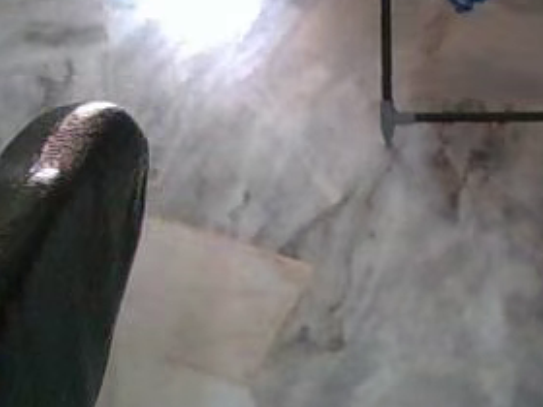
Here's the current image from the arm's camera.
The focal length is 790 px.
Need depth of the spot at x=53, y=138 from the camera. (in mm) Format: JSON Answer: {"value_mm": 87}
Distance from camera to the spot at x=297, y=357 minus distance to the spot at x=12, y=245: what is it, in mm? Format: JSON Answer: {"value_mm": 938}
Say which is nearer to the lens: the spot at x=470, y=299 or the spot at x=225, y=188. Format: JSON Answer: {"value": "spot at x=470, y=299"}
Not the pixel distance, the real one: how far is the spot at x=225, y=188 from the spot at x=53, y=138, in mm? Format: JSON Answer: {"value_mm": 1153}
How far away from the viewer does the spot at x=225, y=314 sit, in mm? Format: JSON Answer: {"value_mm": 1068}
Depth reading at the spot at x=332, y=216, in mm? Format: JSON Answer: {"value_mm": 1176}
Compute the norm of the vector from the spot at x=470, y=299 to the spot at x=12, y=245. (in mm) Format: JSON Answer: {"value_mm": 1020}
